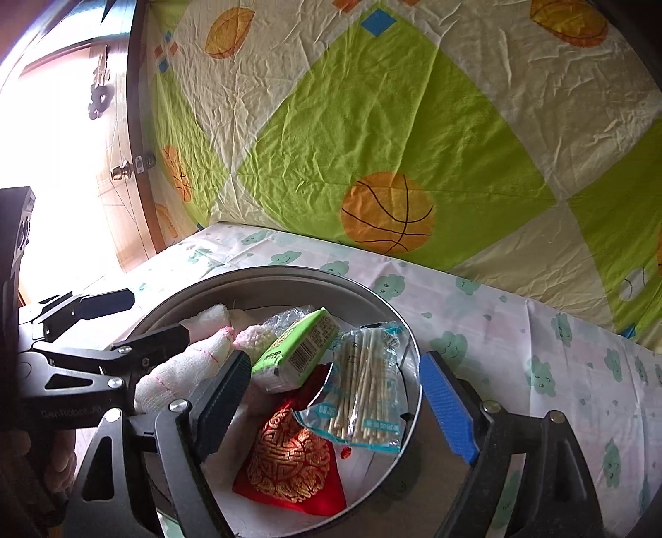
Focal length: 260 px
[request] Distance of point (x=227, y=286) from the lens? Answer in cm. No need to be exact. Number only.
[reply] 28
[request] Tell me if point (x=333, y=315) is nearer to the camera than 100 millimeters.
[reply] No.
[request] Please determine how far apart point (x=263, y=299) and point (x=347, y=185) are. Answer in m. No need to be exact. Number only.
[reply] 0.21
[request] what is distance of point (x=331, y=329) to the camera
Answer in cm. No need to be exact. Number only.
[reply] 20
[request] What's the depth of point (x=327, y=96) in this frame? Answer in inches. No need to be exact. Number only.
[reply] 11
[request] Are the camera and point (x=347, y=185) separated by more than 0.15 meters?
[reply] Yes.
